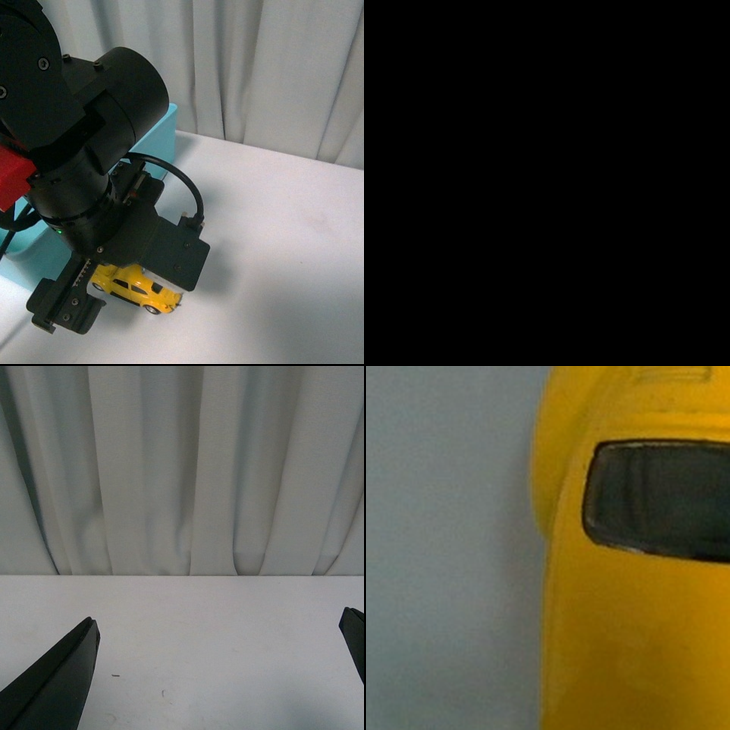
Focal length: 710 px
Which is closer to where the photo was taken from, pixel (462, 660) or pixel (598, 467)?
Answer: pixel (598, 467)
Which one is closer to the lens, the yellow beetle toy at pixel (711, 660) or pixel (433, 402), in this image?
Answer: yellow beetle toy at pixel (711, 660)
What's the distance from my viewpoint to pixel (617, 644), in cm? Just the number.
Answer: 7.4
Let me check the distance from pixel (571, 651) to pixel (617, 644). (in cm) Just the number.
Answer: 0.6
